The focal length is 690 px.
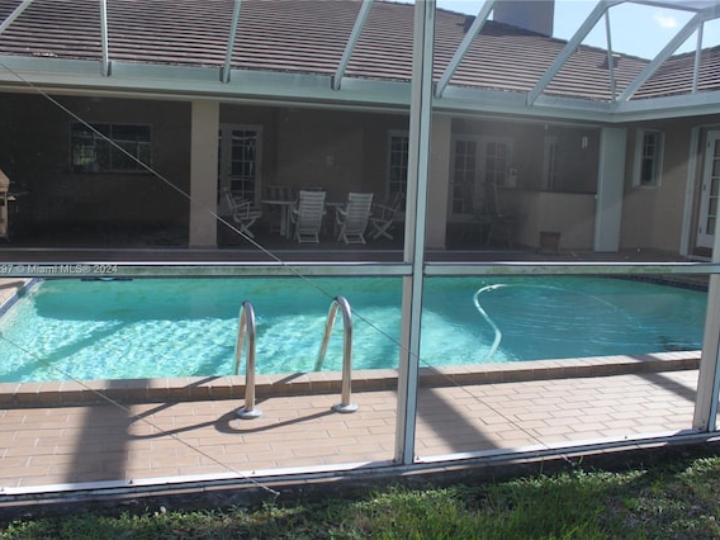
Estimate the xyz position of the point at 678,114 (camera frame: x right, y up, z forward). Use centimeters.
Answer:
(455, 221, 989)

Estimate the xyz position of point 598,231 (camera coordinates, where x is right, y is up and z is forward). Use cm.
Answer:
(400, 65, 1161)

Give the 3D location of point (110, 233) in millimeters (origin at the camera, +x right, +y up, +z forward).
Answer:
(-4105, 595, 11445)

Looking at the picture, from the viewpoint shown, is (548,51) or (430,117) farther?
(548,51)

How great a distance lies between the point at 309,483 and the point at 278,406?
1.08m

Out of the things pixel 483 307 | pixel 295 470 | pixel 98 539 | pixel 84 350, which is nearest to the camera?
pixel 98 539

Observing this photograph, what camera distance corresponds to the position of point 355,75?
955cm

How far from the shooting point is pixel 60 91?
9.38 meters

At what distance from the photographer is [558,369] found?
14.7ft

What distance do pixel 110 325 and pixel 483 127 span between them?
9622 millimetres

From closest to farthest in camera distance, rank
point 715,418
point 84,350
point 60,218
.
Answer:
1. point 715,418
2. point 84,350
3. point 60,218

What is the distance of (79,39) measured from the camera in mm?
8905

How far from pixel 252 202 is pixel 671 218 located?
7528 mm

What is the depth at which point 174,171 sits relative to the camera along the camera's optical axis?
13132mm

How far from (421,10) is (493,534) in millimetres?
1910

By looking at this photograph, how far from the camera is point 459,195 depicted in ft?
46.3

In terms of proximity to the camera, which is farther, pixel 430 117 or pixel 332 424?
pixel 332 424

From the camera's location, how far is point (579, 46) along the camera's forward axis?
9042mm

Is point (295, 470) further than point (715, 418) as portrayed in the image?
No

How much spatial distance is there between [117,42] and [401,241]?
577 centimetres

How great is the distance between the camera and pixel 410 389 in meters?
2.75

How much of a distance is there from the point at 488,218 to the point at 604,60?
311 cm

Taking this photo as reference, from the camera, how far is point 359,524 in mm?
2469
